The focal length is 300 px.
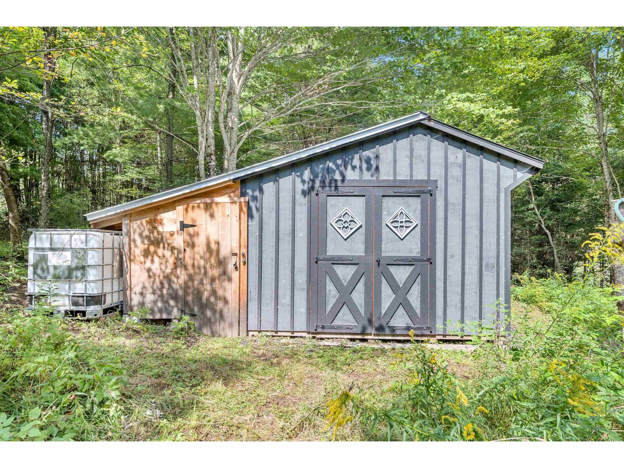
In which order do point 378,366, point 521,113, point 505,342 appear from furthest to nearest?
point 521,113, point 378,366, point 505,342

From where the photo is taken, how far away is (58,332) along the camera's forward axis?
3100mm

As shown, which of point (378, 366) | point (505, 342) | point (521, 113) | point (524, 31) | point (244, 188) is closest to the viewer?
point (505, 342)

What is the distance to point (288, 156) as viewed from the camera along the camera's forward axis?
473cm

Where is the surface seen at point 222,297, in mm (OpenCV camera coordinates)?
(-1454, 1040, 4871)

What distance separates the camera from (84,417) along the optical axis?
7.56 feet

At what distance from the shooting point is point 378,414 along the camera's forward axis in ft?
6.69

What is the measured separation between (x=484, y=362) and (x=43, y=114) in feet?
40.1

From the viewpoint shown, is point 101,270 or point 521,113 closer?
point 101,270

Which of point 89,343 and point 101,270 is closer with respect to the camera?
point 89,343

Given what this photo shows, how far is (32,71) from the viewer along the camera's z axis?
425 cm

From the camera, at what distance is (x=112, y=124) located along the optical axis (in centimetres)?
980

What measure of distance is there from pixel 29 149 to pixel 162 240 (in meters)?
9.34

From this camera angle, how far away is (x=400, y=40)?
7.79m

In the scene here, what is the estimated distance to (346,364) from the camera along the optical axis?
12.7ft

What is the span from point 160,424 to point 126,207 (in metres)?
3.69

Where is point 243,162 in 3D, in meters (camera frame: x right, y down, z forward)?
(-2.57, -2.69, 11.21)

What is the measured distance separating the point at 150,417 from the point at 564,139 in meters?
13.8

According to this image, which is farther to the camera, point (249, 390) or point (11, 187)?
point (11, 187)

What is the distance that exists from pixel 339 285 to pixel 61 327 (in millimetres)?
3921

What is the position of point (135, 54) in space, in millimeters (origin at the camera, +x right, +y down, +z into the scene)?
(-4834, -4909, 8180)

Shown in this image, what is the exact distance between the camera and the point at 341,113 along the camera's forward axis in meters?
10.5

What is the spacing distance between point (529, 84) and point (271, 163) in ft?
33.3
